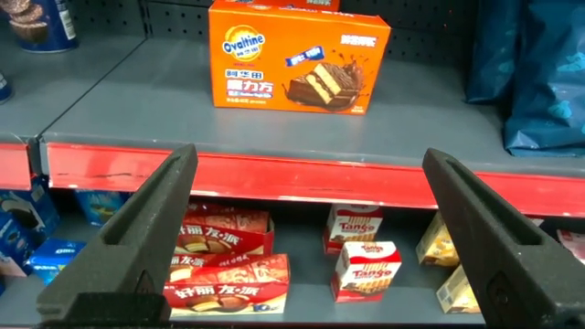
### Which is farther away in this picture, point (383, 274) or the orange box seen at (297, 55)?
point (383, 274)

